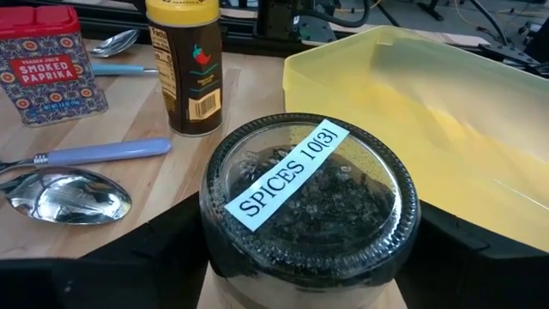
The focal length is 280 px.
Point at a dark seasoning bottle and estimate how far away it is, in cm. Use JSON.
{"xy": [184, 63], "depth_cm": 20.3}
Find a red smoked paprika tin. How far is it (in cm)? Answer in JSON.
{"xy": [52, 73], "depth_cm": 21.9}
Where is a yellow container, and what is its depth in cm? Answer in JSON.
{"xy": [446, 120], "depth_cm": 30.6}
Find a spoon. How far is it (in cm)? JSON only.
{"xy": [69, 196], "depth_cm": 17.3}
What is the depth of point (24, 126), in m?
0.234
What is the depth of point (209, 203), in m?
0.069
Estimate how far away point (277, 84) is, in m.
0.326
